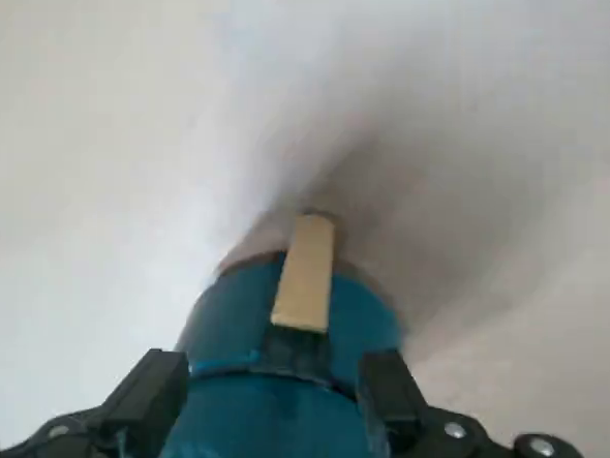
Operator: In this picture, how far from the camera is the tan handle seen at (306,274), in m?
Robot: Approximately 0.283 m.
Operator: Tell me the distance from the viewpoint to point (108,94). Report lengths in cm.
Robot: Approximately 32.1 cm.
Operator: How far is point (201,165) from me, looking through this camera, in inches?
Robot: Approximately 13.7 in.
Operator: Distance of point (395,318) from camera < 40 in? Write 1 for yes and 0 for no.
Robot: 1
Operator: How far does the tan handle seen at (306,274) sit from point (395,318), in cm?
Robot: Approximately 15.9 cm.
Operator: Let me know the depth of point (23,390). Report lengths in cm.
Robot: Approximately 55.1 cm.
